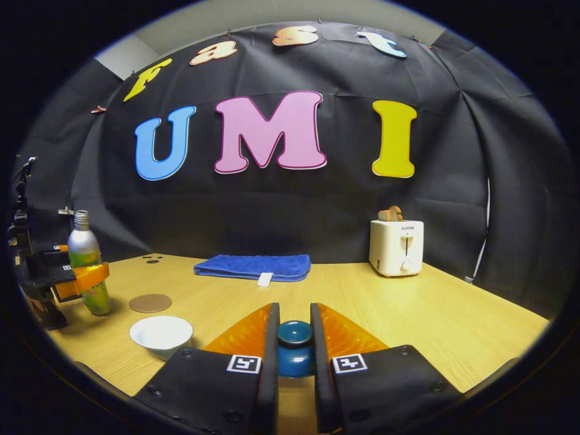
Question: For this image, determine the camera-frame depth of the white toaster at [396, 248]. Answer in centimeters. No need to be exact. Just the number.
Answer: 45

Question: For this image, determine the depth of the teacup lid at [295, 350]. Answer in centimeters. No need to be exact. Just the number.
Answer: 9

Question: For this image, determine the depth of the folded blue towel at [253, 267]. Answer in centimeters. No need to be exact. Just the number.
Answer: 59

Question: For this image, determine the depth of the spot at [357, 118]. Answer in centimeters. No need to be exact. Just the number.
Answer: 55

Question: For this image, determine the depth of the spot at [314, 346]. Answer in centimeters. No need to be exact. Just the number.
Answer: 8

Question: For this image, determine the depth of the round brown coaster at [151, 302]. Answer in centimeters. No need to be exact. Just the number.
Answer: 30

